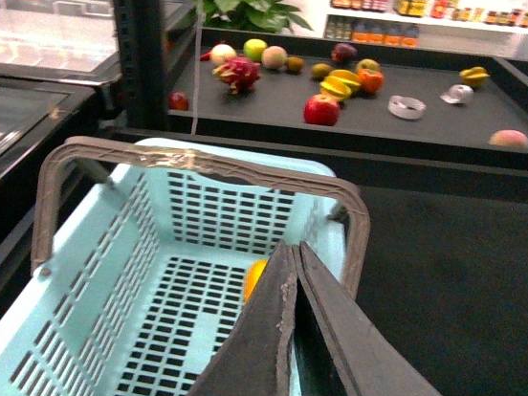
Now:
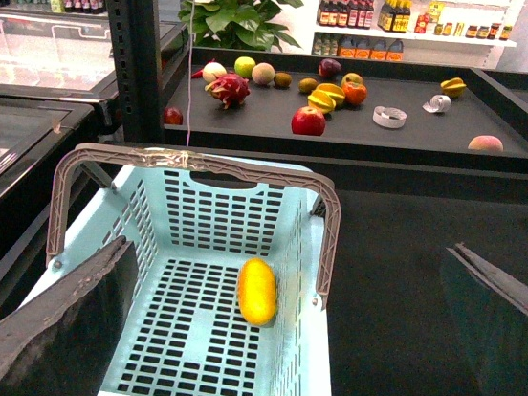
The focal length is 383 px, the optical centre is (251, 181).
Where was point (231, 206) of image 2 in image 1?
[240, 203]
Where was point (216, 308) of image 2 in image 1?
[220, 312]
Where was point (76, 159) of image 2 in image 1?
[66, 155]
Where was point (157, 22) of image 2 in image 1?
[163, 0]
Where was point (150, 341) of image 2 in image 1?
[149, 347]
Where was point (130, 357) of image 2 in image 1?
[127, 365]
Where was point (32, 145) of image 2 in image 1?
[26, 131]
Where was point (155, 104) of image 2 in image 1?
[160, 88]
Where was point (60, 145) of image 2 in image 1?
[58, 131]
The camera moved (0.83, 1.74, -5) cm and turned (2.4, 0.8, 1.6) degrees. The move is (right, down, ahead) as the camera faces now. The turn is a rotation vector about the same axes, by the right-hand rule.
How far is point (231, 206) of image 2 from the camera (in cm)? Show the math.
Match in image 1: (240, 203)
Lens distortion: small
Without the rotation = (240, 203) rotated by (-2.4, -0.8, -1.6) degrees = (235, 220)
Disparity in y = 220 − 206 = 14 px
Pixels from centre = 220 − 181 = 39 px
Depth = (focal length × move down − pixels from centre × move ahead) ÷ disparity = (383 × 1.74 − 39 × (-5)) ÷ 14 = (666.42 − (-195)) ÷ 14 = 861.42 ÷ 14 = 61.5 cm
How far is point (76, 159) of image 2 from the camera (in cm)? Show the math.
Match in image 1: (66, 155)
Lens distortion: small
Without the rotation = (66, 155) rotated by (-2.4, -0.8, -1.6) degrees = (59, 176)
Disparity in x = 59 − 76 = -17 px
Pixels from centre = 59 − 251 = -192 px
Depth = (focal length × move right − pixels from centre × move ahead) ÷ disparity = (383 × 0.83 − (-192) × (-5)) ÷ (-17) = (317.89 − 960) ÷ (-17) = -642.11 ÷ (-17) = 37.8 cm
